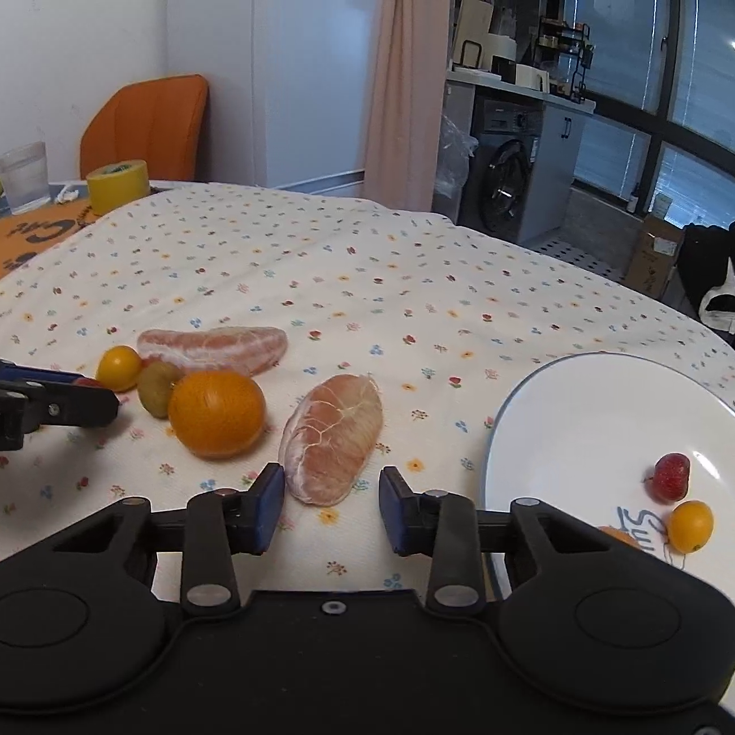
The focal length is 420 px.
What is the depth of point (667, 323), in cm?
31.0
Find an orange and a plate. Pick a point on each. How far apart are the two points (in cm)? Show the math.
Orange: at (216, 409), depth ≈ 17.5 cm
Plate: at (577, 437), depth ≈ 18.5 cm
Difference in the image plane ≈ 17.3 cm
Depth difference = 18.5 - 17.5 = 1.0 cm
Straight-line distance = sqrt(difference in the image plane^2 + depth difference^2) = sqrt(17.3^2 + 1.0^2) = 17.3 cm
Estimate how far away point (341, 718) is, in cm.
3.5
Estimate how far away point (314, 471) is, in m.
0.158
